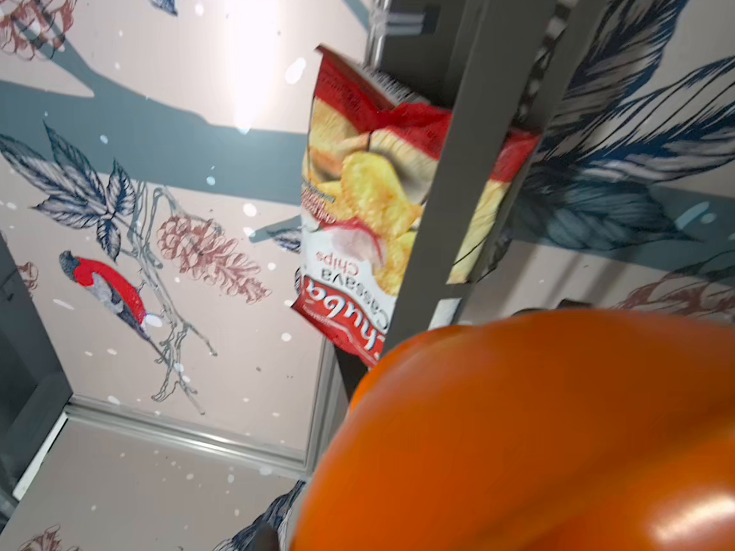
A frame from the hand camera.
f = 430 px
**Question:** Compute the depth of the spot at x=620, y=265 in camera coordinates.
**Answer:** ~51.3 cm.

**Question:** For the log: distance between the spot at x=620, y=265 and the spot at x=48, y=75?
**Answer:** ~64.3 cm.

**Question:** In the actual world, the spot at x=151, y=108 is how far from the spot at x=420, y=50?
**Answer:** ~29.0 cm.

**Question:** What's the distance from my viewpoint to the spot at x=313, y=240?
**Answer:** ~39.4 cm.

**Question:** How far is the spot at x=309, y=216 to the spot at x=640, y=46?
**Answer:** ~28.5 cm.

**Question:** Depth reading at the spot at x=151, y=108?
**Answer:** ~44.4 cm.

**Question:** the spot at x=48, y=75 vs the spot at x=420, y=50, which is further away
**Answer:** The spot at x=48, y=75.

